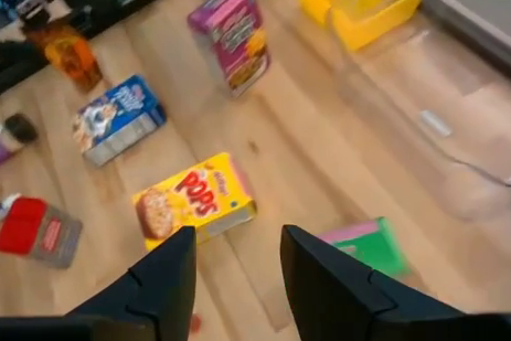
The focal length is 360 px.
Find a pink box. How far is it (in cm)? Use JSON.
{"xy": [225, 21], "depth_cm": 39.6}
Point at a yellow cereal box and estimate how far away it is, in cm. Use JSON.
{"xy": [203, 198], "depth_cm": 39.4}
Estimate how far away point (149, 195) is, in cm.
41.1
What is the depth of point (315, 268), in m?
0.080
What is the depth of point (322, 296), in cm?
7.7
